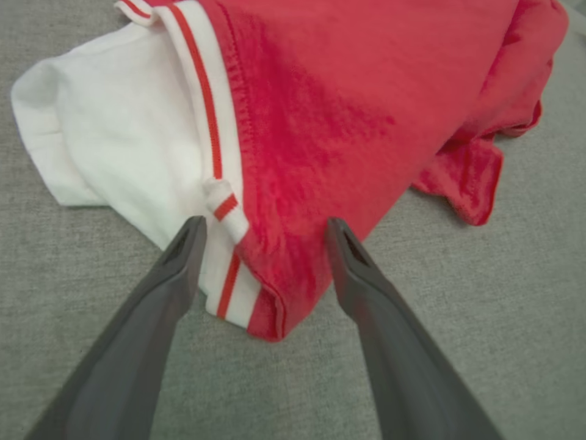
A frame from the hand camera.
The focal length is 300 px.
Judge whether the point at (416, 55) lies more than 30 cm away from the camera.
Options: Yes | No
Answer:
No
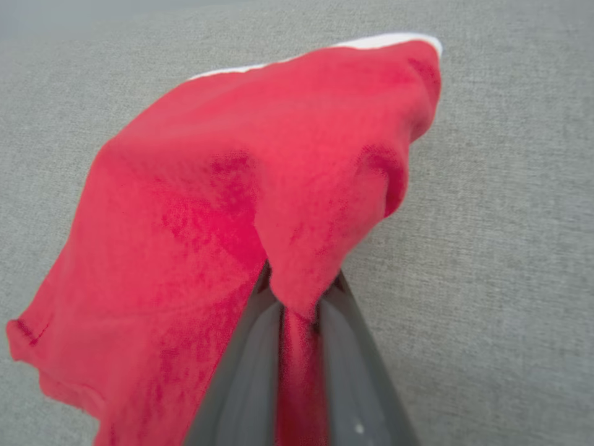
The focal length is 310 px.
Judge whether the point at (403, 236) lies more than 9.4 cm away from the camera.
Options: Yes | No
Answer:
Yes
